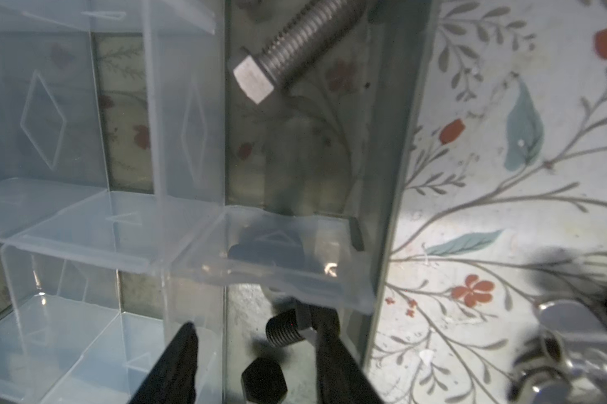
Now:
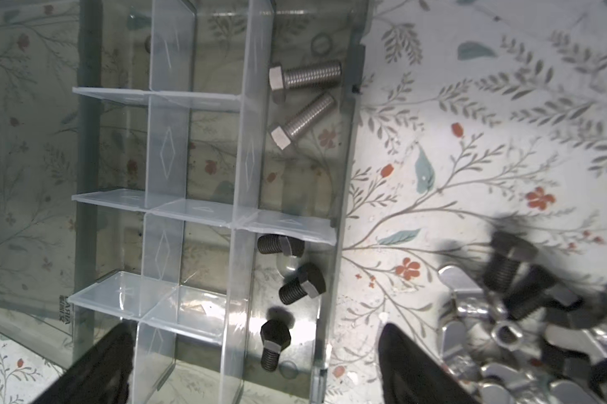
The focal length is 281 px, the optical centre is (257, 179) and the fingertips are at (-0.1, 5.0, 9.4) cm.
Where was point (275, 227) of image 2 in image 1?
[241, 270]
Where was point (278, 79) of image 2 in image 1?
out of view
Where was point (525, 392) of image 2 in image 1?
out of view
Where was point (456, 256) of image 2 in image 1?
[560, 272]
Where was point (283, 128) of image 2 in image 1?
[257, 59]
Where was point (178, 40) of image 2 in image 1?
out of view
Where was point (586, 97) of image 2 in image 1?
out of view
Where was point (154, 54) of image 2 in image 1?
out of view
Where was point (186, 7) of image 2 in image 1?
out of view
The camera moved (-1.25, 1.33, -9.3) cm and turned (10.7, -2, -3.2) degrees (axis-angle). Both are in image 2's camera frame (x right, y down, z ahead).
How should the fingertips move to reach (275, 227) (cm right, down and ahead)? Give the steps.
Same point in image 1: (241, 270)
Lens distortion: small
Corrected for the turn = (241, 270) rotated by (-10.7, 2, 3.2) degrees = (243, 331)
Shift in y = 331 − 227 = 104 px
Pixels from centre = 331 − 179 = 152 px
Depth = (focal length × move down − pixels from centre × move ahead) ÷ shift = (281 × 1.33 − 152 × (-9.3)) ÷ 104 = (373.73 − (-1413.6)) ÷ 104 = 1787.33 ÷ 104 = 17.2 cm
Right of the camera ≈ 1.1 cm
Down from the camera ≈ 2.7 cm
Offset = (right, down, depth) − fingertips = (1.1, 2.7, 17.2) − (-0.1, 5.0, 9.4) = (1.2, -2.3, 7.8) cm
Between the fingers? no
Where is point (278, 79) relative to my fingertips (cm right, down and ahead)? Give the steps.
Same point in image 1: out of view, so can't triangulate
Depth by eye ≈ 19.1 cm
Right of the camera ≈ 1.4 cm
Down from the camera ≈ -6.4 cm
Offset = (right, down, depth) − fingertips = (1.4, -6.4, 19.1) − (-0.1, 5.0, 9.4) = (1.5, -11.4, 9.7) cm
Between the fingers? no
